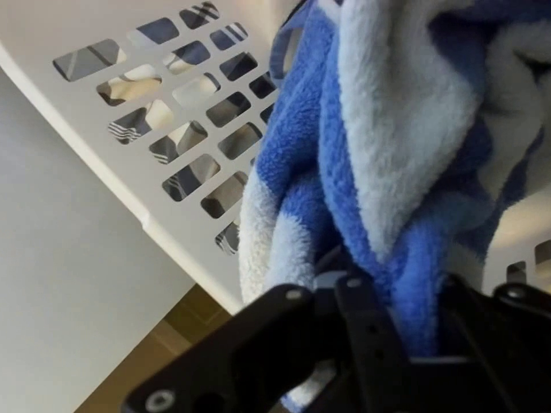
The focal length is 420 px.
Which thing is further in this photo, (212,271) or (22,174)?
(22,174)

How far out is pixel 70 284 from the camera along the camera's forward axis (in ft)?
3.527

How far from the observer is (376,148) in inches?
4.58

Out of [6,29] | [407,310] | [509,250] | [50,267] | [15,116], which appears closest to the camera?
[407,310]

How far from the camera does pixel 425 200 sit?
122mm

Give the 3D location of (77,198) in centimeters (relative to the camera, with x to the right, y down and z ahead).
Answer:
(-54.3, -2.3, 119.7)

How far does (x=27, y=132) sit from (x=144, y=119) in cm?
102.7

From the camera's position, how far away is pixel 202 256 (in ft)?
1.202

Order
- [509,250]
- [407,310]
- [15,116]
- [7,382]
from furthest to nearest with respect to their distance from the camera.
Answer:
[15,116]
[7,382]
[509,250]
[407,310]

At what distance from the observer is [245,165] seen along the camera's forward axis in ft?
1.390

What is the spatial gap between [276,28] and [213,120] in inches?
5.08

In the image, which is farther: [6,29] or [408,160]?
[6,29]

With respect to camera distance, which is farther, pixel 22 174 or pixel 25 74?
pixel 22 174

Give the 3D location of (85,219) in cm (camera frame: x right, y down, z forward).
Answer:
(-51.0, 3.7, 117.4)

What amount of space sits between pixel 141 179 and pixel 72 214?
0.908 meters

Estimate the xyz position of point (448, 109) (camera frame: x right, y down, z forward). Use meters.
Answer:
(0.048, -0.027, 0.114)

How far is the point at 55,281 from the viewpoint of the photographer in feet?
3.493

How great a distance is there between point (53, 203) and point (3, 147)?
8.12 inches

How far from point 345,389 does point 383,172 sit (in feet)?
0.193

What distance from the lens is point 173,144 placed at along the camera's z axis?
397 millimetres

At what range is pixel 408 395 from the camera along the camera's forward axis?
0.241 ft

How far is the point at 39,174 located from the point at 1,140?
0.443 feet

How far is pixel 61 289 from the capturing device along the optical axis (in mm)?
1060
